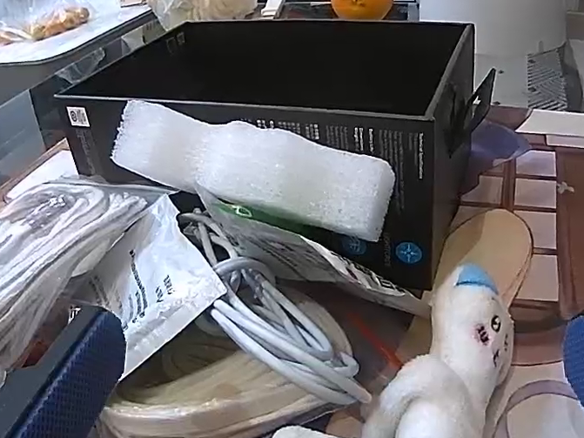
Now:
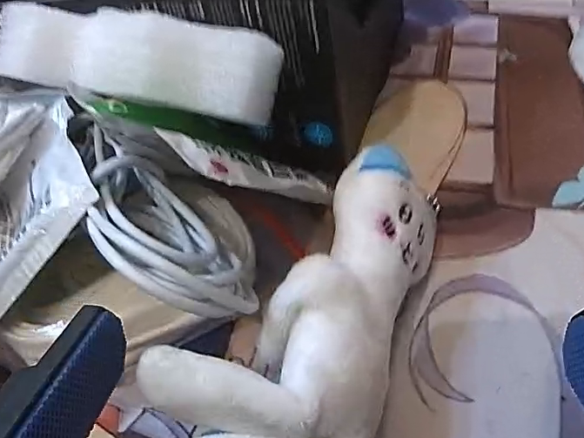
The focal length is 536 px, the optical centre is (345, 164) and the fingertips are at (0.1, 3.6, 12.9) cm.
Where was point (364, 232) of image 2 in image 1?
[463, 338]
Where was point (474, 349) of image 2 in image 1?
out of view
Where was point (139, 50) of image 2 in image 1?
[273, 164]
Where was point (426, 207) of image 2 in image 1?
[508, 319]
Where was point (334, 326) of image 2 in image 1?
[444, 416]
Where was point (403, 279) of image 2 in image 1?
[493, 380]
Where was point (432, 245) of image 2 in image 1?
[512, 352]
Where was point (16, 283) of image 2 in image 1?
[128, 363]
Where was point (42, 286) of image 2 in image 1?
[146, 369]
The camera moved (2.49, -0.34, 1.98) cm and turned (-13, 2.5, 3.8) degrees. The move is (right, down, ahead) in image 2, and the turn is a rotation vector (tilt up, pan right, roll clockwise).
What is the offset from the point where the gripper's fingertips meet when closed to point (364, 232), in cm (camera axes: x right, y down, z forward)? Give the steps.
Match in image 1: (463, 338)
Lens distortion: too large to triangulate
Depth by eye ≈ 13.7 cm
Right of the camera = (x - centre x) · depth / focal length = (364 - 345) · 13.7 / 536 = 0.5 cm
Down from the camera = (y - centre y) · depth / focal length = (232 - 164) · 13.7 / 536 = 1.7 cm
Offset = (right, down, depth) - fingertips = (0.5, 1.7, 13.7) - (0.1, 3.6, 12.9) = (0.4, -1.9, 0.8) cm
Between the fingers? maybe
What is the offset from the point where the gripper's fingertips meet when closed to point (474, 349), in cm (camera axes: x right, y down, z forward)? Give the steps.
Match in image 1: out of view, so can't triangulate
Depth by eye ≈ 13.8 cm
Right of the camera ≈ 3.5 cm
Down from the camera ≈ 5.1 cm
Offset = (right, down, depth) - fingertips = (3.5, 5.1, 13.8) - (0.1, 3.6, 12.9) = (3.4, 1.5, 0.9) cm
Between the fingers? maybe
